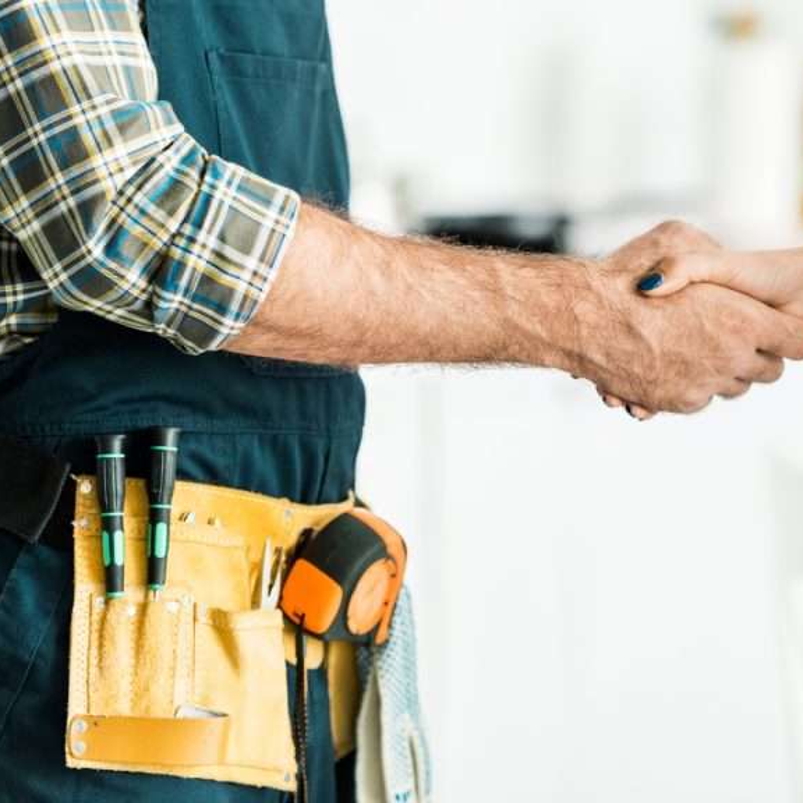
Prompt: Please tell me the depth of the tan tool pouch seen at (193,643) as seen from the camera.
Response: 1.7 meters.

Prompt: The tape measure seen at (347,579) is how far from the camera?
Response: 1.7 meters.

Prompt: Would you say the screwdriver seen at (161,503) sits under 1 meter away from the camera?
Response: No.

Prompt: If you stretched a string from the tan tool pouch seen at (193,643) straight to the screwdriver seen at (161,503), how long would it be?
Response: 0.1 meters.

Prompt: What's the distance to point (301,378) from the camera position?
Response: 1.7 meters.

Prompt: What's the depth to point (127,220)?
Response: 1.5 meters.

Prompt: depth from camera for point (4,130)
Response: 1.5 meters.

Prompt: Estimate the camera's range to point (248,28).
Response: 1.7 meters.

